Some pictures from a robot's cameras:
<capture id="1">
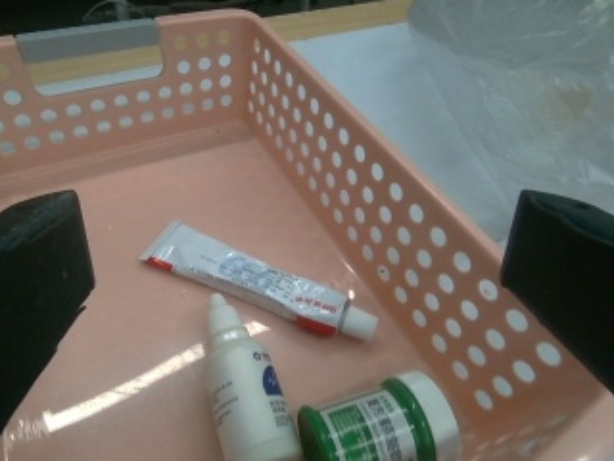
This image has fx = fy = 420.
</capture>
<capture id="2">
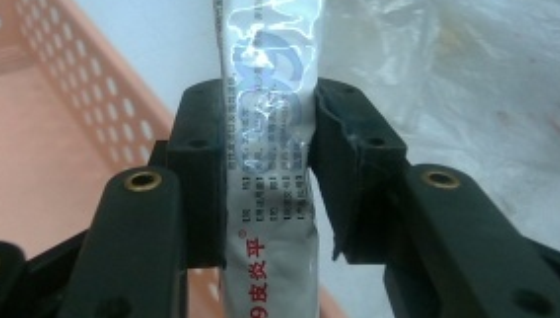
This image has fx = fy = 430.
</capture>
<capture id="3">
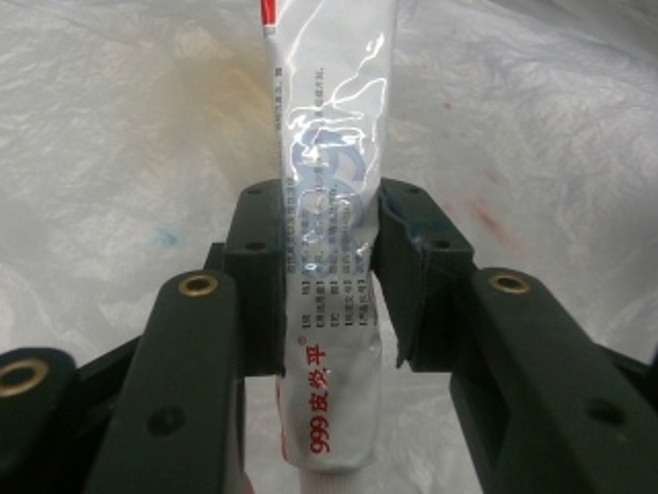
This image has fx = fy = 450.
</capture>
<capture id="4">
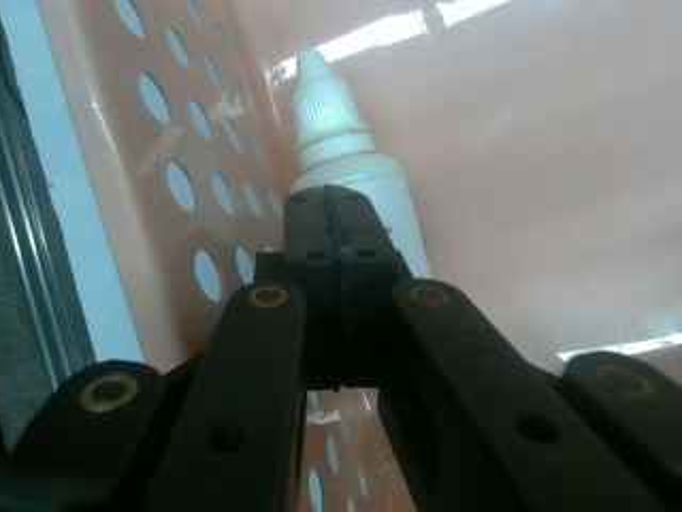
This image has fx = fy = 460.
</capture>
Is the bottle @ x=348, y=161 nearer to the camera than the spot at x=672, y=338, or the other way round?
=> The bottle @ x=348, y=161.
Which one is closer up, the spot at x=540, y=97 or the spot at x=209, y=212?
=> The spot at x=209, y=212.
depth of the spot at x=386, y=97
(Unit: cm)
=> Approx. 13.6 cm.
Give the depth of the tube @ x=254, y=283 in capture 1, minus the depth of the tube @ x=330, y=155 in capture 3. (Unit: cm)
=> 12.7 cm.
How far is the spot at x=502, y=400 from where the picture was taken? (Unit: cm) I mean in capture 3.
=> Approx. 6.8 cm.
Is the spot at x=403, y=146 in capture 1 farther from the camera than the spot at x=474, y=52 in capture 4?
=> Yes.
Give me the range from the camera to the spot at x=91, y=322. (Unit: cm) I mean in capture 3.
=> Approx. 15.7 cm.
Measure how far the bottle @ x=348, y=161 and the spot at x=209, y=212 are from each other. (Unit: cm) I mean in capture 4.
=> Approx. 3.6 cm.
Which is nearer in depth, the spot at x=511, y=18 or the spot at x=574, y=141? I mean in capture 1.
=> The spot at x=574, y=141.
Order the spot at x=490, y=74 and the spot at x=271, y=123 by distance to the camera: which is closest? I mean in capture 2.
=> The spot at x=271, y=123.
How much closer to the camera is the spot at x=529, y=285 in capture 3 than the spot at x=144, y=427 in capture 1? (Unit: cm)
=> 10.1 cm.
